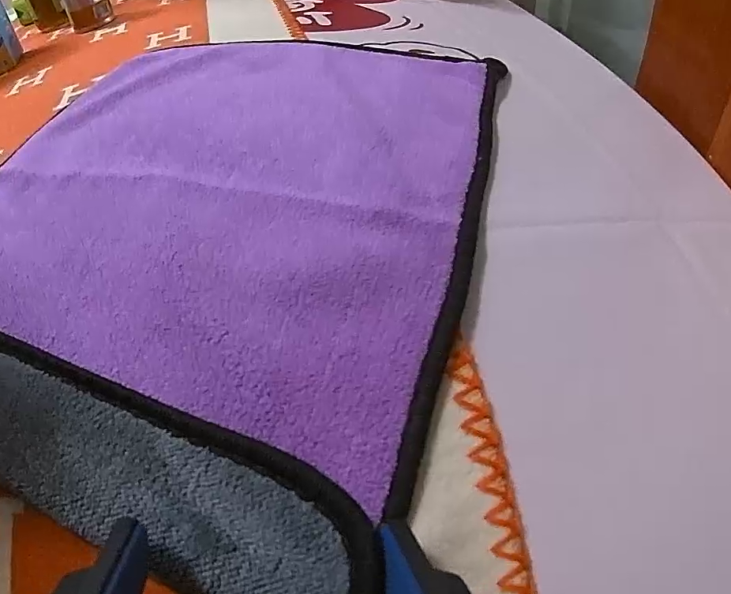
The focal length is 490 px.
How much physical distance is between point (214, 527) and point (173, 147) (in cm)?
20.1

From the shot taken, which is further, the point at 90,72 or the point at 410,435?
the point at 90,72

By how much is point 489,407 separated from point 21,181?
0.276 m

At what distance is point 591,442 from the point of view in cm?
14.7

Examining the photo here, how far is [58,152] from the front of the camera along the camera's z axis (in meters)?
0.247

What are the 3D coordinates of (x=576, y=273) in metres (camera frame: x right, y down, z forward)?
(0.091, -0.014, 0.196)

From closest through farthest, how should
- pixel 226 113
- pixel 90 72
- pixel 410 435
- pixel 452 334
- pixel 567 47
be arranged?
pixel 410 435, pixel 452 334, pixel 226 113, pixel 90 72, pixel 567 47

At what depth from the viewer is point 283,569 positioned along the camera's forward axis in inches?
4.14

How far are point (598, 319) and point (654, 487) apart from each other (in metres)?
0.069

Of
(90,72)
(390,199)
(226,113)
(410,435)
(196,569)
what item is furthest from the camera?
(90,72)

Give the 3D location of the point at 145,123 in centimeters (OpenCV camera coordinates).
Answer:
(-12.4, -11.1, 25.9)

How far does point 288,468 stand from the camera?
0.121 m

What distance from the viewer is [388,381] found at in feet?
0.496

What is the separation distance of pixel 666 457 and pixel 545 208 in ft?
0.407

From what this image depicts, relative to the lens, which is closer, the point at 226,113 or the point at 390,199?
the point at 390,199

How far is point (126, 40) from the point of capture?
393mm

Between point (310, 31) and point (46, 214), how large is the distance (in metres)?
0.271

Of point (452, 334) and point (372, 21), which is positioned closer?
point (452, 334)

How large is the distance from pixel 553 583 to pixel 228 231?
17.6 centimetres

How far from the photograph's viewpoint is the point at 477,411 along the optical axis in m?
0.151

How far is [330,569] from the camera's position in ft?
0.343

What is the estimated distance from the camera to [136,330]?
161mm

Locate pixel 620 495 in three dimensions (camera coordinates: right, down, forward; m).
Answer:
(0.088, 0.059, 0.135)
